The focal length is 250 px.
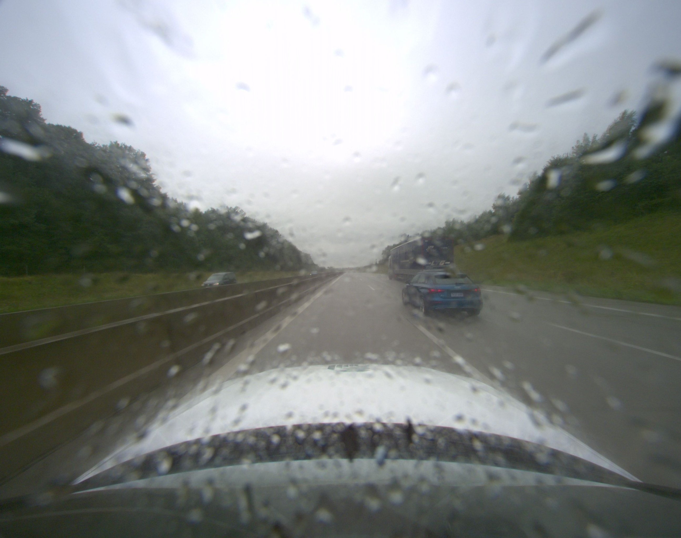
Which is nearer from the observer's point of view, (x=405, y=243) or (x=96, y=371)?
(x=96, y=371)

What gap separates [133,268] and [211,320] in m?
53.7

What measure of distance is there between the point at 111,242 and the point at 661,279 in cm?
6047

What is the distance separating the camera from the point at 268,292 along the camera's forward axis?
8513mm

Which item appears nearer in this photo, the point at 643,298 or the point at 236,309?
the point at 236,309

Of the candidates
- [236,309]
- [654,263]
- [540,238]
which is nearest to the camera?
[236,309]

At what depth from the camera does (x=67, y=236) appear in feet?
113

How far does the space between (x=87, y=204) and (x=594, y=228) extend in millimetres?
66171

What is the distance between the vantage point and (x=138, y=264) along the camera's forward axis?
45.0 meters

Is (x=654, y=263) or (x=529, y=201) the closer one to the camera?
(x=654, y=263)

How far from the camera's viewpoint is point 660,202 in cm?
2071

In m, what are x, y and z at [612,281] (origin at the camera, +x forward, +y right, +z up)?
(14.86, 15.59, -0.82)

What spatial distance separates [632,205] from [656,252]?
32.6ft

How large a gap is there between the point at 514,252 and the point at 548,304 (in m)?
25.7

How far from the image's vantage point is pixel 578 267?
19268mm

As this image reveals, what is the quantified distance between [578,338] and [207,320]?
24.6 ft

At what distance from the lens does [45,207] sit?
3397 cm

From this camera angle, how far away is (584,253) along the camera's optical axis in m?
21.3

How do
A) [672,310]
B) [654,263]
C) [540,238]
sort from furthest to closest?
[540,238] → [654,263] → [672,310]

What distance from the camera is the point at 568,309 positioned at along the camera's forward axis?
8.35 meters

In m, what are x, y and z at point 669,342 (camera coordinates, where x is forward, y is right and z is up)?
(4.86, 6.18, -1.41)

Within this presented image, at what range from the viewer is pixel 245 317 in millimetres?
6322

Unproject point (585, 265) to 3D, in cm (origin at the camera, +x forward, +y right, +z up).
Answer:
(1866, 1760, 12)
